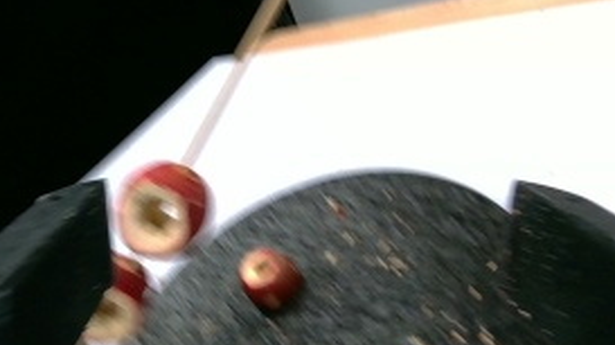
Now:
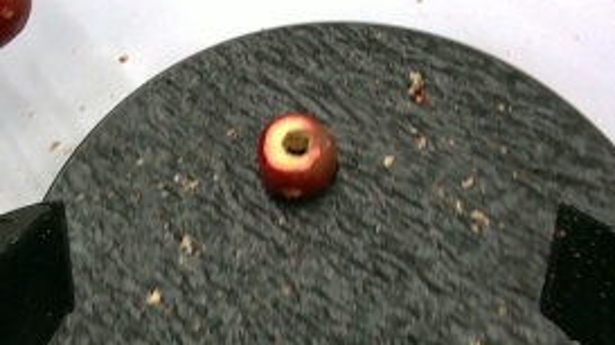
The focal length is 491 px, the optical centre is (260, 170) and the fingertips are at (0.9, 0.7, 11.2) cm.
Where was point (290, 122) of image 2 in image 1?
[256, 258]
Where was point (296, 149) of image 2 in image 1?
[263, 272]
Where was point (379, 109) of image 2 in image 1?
[318, 232]
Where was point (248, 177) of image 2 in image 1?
[246, 307]
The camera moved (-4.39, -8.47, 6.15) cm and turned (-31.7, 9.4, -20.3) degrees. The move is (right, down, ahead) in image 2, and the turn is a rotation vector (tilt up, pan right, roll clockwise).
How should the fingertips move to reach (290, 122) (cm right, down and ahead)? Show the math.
In image 1: (256, 258)
Lens distortion: small
Without the rotation = (256, 258) rotated by (31.7, -9.4, 20.3) degrees = (190, -43)
Disparity in y = -43 - 122 = -165 px
Pixels from centre = -43 - 170 = -213 px
Depth = (focal length * move down - pixels from centre * move ahead) / disparity = (491 * (-8.47) - (-213) * 6.15) / (-165) = (-4158.77 - (-1309.95)) / (-165) = -2848.82 / (-165) = 17.3 cm
Right of the camera = (x - centre x) * depth / focal length = (290 - 260) * 17.3 / 491 = 1.1 cm
Down from the camera = (y - centre y) * depth / focal length = (122 - 170) * 17.3 / 491 = -1.7 cm
From the fingertips = (right, down, depth) - fingertips = (1.1, -1.7, 17.3) - (0.9, 0.7, 11.2) = (0.2, -2.4, 6.1) cm
Would closing now pinch that exact spot? no
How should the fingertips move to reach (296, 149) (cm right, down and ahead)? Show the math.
In image 1: (263, 272)
Lens distortion: small
Without the rotation = (263, 272) rotated by (31.7, -9.4, 20.3) degrees = (193, -25)
Disparity in y = -25 - 149 = -174 px
Pixels from centre = -25 - 170 = -195 px
Depth = (focal length * move down - pixels from centre * move ahead) / disparity = (491 * (-8.47) - (-195) * 6.15) / (-174) = (-4158.77 - (-1199.25)) / (-174) = -2959.52 / (-174) = 17.0 cm
Right of the camera = (x - centre x) * depth / focal length = (296 - 260) * 17.0 / 491 = 1.2 cm
Down from the camera = (y - centre y) * depth / focal length = (149 - 170) * 17.0 / 491 = -0.7 cm
From the fingertips = (right, down, depth) - fingertips = (1.2, -0.7, 17.0) - (0.9, 0.7, 11.2) = (0.3, -1.4, 5.8) cm
Would closing now pinch that exact spot? no
